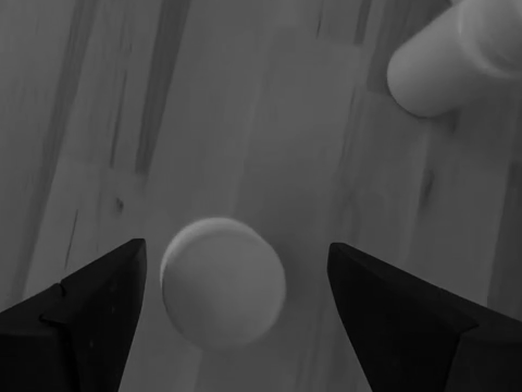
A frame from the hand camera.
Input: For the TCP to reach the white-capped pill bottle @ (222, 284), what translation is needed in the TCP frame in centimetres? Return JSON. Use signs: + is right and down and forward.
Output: {"right_cm": -0.7, "down_cm": 0.1, "forward_cm": -1.2}
